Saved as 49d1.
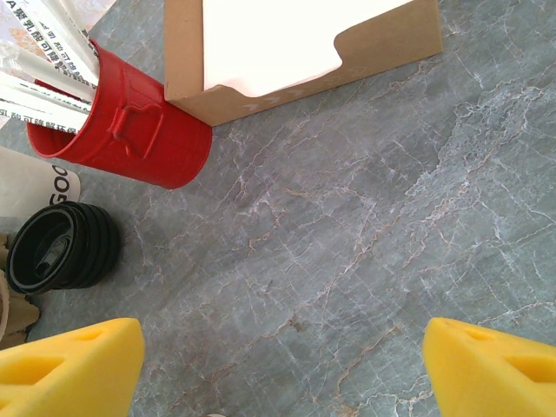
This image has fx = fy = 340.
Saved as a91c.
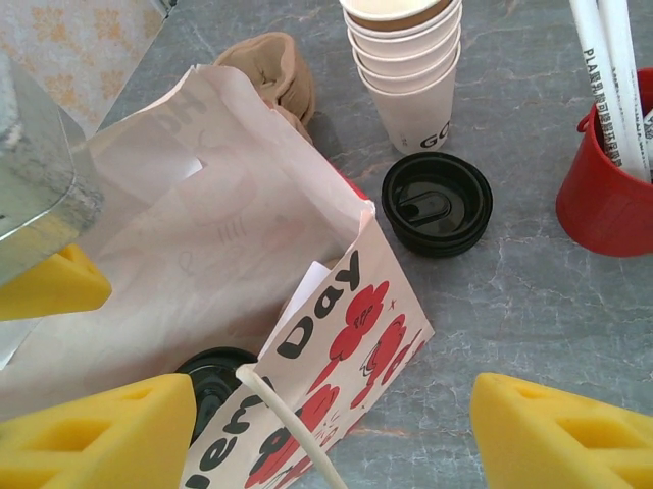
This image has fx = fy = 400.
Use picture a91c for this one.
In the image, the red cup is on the right.
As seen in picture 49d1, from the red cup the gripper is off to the right.
